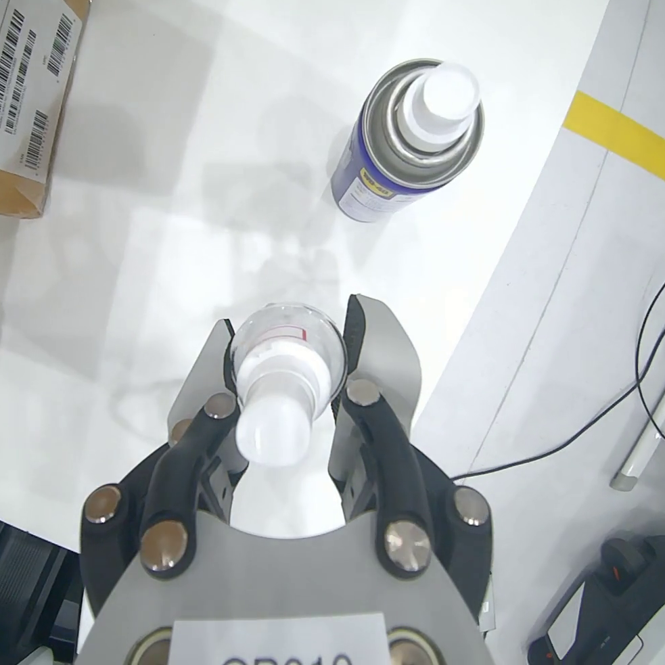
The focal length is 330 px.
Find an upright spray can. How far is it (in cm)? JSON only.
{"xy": [409, 147], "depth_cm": 11.0}
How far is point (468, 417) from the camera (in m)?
0.830
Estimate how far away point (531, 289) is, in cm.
78.1
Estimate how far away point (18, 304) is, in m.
0.216
